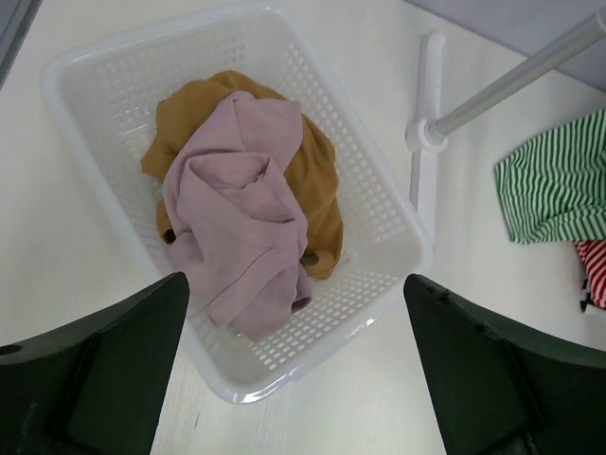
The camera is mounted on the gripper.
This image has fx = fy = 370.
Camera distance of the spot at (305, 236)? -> In this image, the depth of the spot at (305, 236) is roughly 0.388 m.
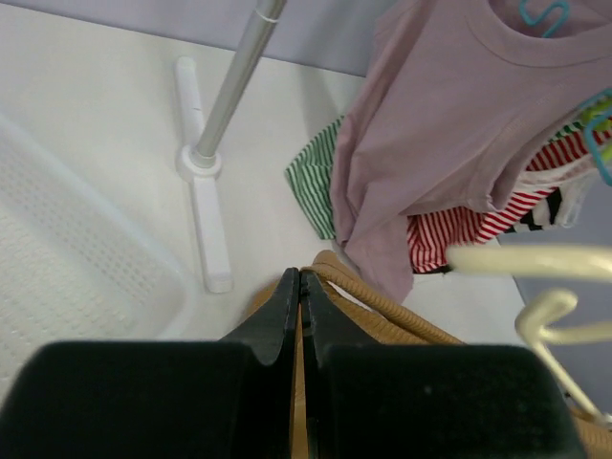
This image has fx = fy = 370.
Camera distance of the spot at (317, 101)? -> In this image, the depth of the spot at (317, 101) is roughly 0.692 m.
